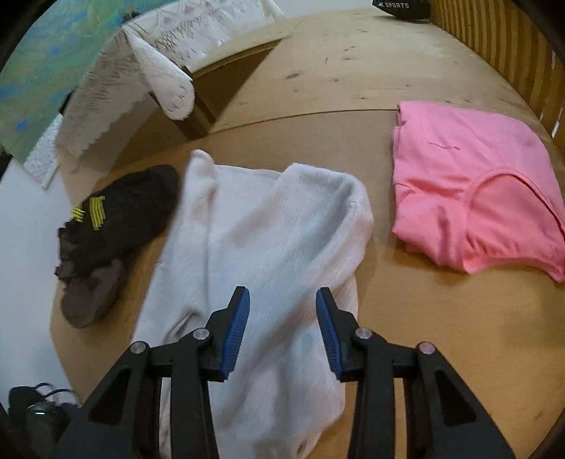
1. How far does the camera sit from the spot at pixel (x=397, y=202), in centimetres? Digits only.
18.5
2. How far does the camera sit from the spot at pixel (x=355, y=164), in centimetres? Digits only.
24.4
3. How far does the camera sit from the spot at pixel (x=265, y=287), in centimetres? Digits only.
20.2
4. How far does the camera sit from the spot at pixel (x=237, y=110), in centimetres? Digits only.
41.9
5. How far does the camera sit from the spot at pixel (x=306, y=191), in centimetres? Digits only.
23.2
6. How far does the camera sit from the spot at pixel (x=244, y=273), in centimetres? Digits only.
22.0
